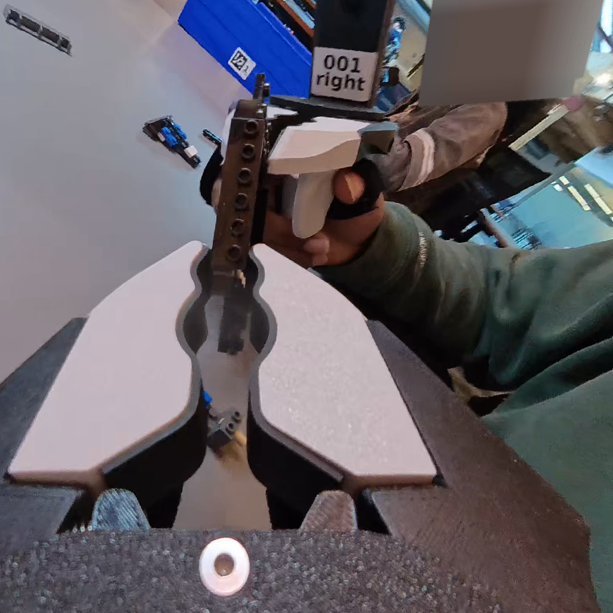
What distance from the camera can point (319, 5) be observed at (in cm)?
24.1

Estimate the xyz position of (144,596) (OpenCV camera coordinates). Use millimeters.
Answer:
(-19, 32, 46)

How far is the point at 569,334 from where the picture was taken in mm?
364

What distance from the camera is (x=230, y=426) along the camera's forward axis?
0.638ft

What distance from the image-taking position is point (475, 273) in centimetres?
40.3

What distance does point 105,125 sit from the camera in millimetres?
278

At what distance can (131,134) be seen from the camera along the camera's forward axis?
0.299m

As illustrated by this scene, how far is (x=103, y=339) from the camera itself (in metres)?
0.081

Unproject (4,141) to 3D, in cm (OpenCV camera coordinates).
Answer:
(-16.5, -9.1, 19.4)

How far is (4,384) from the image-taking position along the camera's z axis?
0.224 ft

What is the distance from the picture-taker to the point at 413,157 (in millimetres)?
1043

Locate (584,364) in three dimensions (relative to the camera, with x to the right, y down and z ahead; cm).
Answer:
(19.0, 3.7, 34.2)
